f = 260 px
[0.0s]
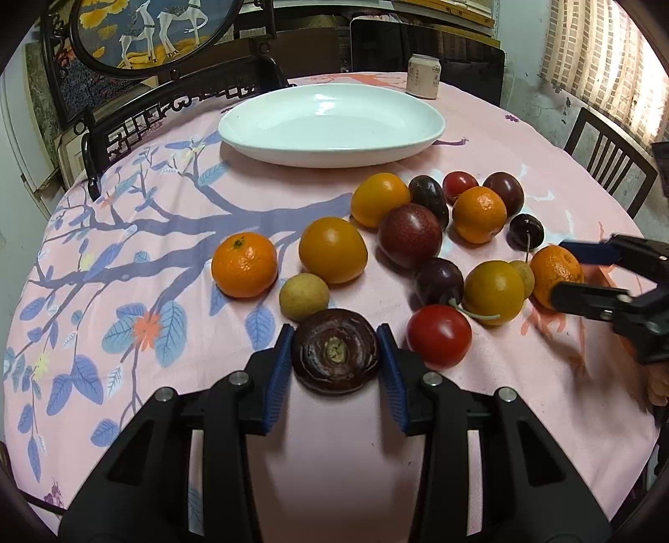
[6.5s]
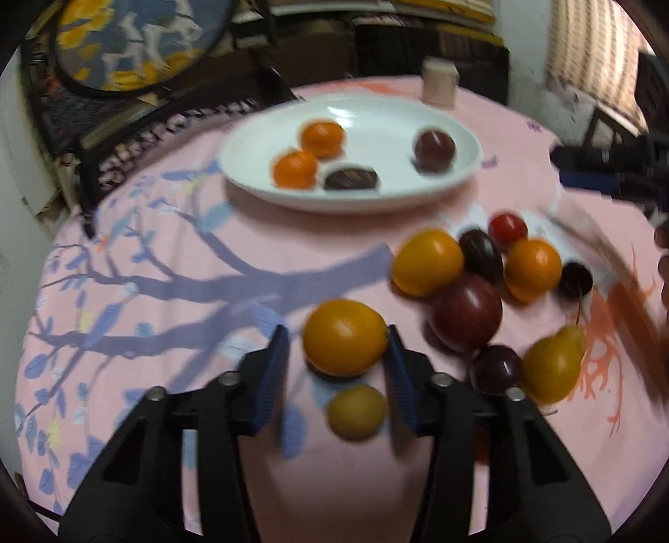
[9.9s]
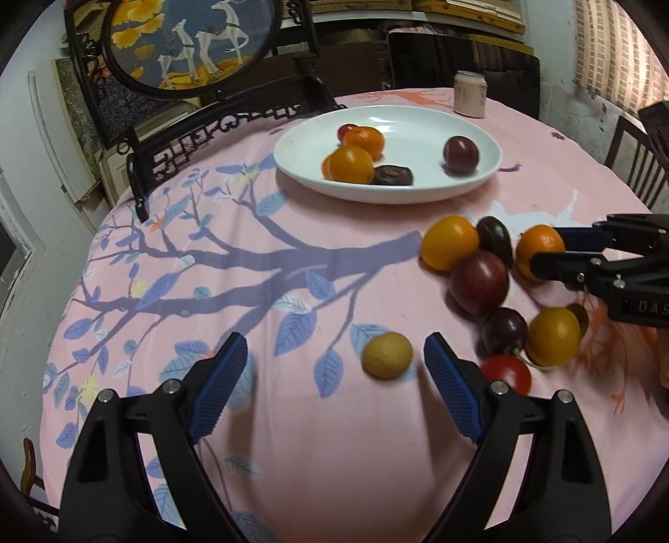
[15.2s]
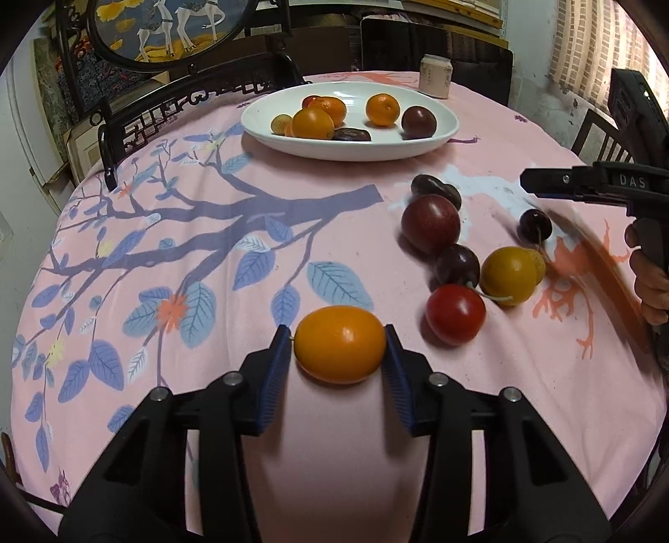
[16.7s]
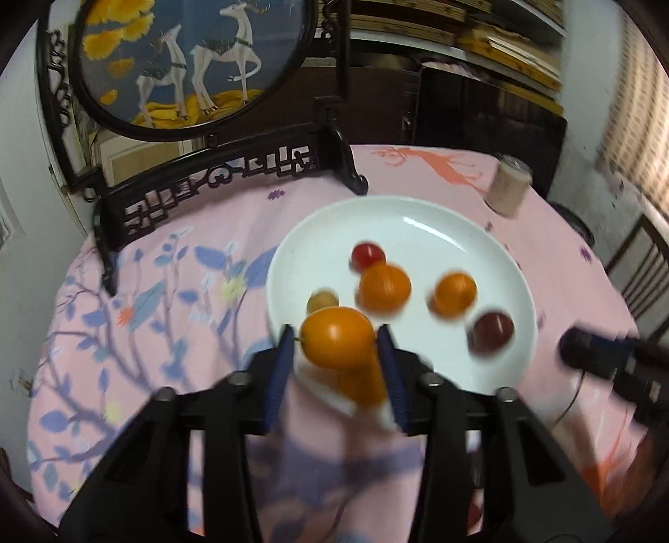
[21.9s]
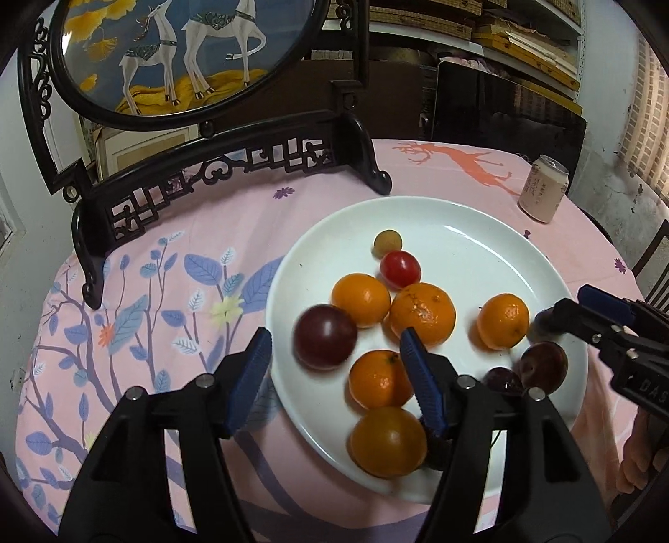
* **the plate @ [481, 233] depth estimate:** 23.0 cm
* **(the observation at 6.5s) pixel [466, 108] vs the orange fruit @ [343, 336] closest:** the orange fruit @ [343, 336]
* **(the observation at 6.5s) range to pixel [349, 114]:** 30.2 cm
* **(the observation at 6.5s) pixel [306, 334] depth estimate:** 10.7 cm
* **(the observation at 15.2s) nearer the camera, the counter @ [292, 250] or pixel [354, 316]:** pixel [354, 316]
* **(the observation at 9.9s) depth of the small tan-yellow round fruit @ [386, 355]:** 11.8 cm
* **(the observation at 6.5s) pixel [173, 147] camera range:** 33.6 cm
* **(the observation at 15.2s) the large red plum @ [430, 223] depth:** 14.0 cm
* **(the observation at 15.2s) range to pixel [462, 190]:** 20.6 cm
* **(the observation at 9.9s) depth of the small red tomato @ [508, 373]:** 9.2 cm
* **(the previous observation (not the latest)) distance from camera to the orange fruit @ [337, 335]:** 12.1 cm
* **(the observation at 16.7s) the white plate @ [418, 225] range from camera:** 29.8 cm
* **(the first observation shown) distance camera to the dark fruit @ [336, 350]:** 10.3 cm
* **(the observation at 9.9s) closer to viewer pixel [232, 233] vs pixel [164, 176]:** pixel [232, 233]
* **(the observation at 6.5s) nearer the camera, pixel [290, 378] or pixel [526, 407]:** pixel [526, 407]
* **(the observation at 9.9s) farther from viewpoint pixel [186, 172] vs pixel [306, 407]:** pixel [186, 172]
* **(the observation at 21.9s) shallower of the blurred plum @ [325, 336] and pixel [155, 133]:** the blurred plum @ [325, 336]
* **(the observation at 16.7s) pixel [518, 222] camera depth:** 34.7 cm
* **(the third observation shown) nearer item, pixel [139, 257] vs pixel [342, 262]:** pixel [342, 262]
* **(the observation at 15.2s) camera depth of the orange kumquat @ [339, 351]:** 10.0 cm
